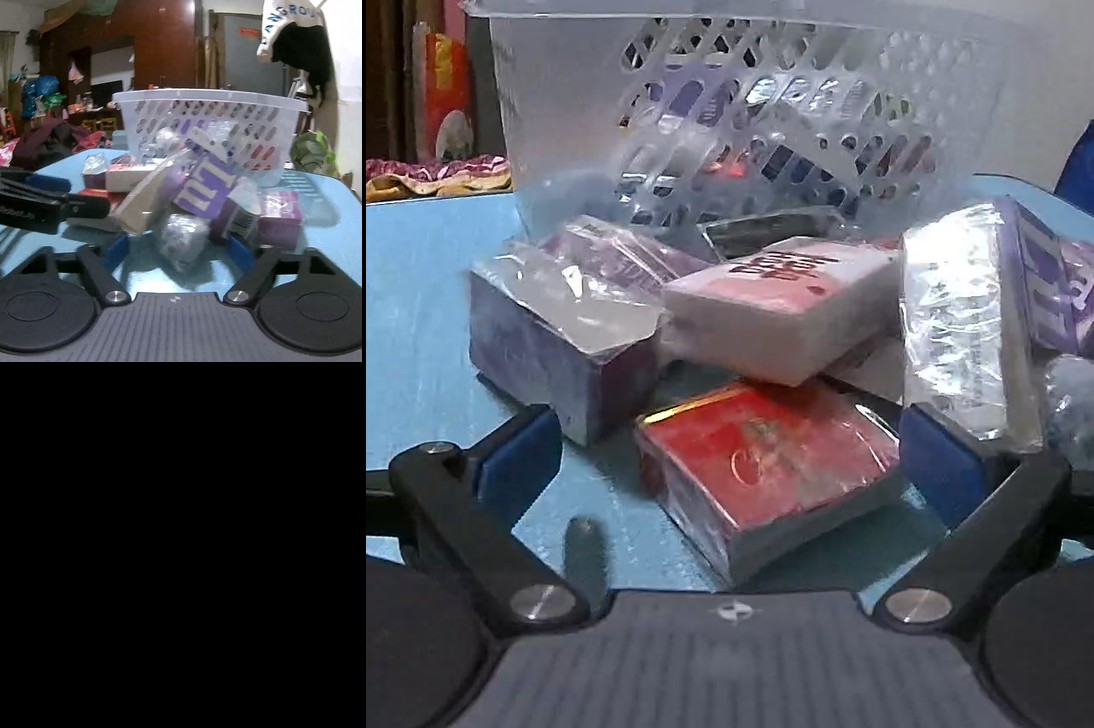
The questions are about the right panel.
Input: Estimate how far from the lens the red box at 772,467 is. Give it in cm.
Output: 14.8 centimetres
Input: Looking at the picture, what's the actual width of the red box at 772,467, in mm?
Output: 58 millimetres
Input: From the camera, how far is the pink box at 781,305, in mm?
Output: 168 millimetres
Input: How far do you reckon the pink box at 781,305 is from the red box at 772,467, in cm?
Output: 4.3 centimetres
